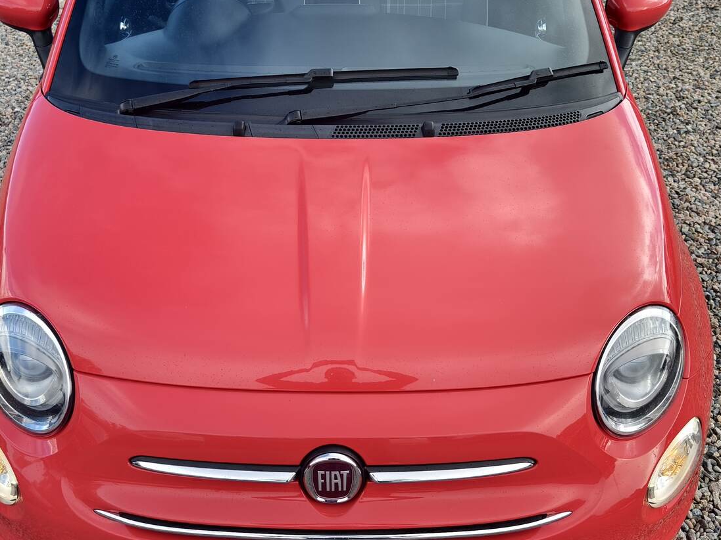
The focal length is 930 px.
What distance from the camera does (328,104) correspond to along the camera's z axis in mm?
2372

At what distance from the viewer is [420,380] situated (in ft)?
6.23

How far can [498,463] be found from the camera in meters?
1.90

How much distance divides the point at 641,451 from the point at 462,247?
1.86 ft

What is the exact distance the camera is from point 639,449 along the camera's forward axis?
1.97 m

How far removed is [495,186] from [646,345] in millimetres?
505

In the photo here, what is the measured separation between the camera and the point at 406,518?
6.15ft

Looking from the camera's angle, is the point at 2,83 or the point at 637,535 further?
the point at 2,83

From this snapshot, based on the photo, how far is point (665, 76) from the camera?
5.67 metres

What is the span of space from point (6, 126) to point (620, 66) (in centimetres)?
350

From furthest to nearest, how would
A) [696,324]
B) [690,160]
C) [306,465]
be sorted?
[690,160], [696,324], [306,465]

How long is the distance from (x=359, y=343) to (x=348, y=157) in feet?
1.79

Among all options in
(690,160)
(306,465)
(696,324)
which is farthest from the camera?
(690,160)

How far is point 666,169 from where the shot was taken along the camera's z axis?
463 centimetres

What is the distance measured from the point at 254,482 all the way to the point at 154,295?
45 cm

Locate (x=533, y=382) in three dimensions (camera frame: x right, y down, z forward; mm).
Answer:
(350, 227, 1920)

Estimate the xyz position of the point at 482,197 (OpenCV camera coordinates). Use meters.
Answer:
(0.29, -0.17, 2.21)

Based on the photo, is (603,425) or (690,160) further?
(690,160)

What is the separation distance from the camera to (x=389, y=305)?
1989 mm

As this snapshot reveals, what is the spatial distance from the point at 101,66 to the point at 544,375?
1456 mm

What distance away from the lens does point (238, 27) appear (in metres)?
2.59

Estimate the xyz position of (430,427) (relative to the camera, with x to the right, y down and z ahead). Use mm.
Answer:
(136, 308, 1859)
